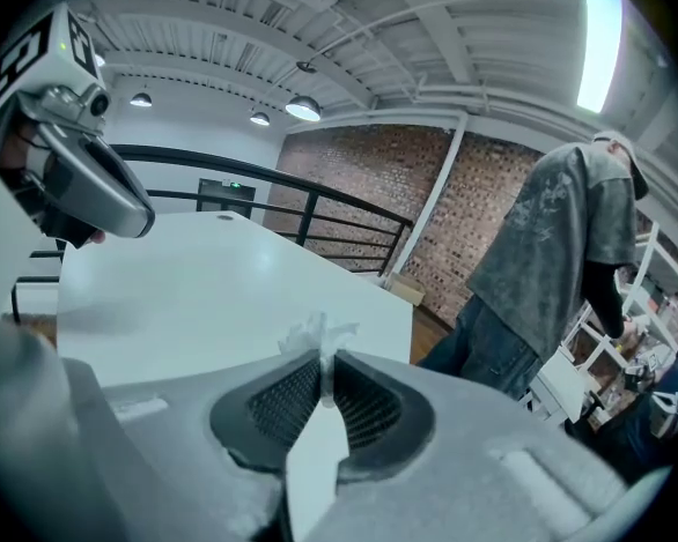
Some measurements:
How much distance separates the camera from the spot at pixel (383, 207) (m)?
About 2.60 m
Depth estimate for the spot at pixel (284, 269), please. Measure in m.
About 0.41 m
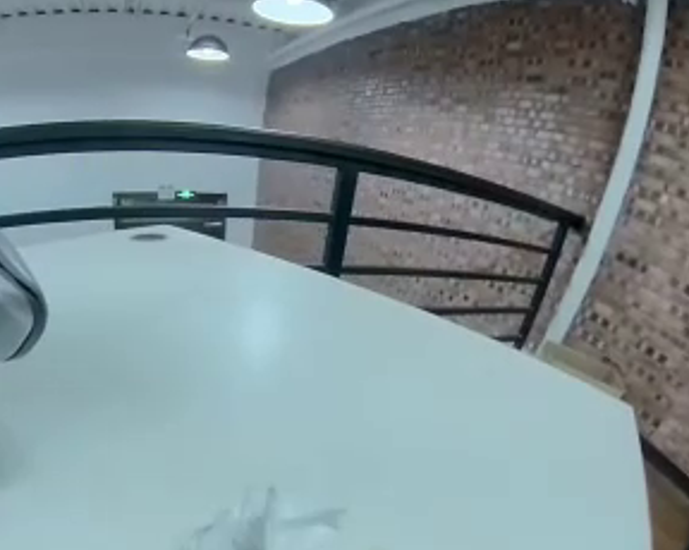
How much distance separates the camera from the spot at pixel (434, 230) (m)?
About 1.49 m
Depth estimate for the spot at pixel (438, 441), please. Measure in m.
About 0.21 m
